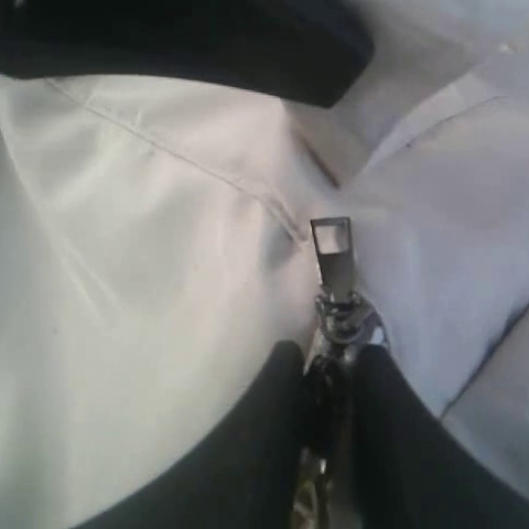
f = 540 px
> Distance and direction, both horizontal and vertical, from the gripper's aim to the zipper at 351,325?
0.5 centimeters to the right, 1.2 centimeters up
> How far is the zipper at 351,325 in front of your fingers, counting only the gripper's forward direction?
approximately 0.5 centimeters
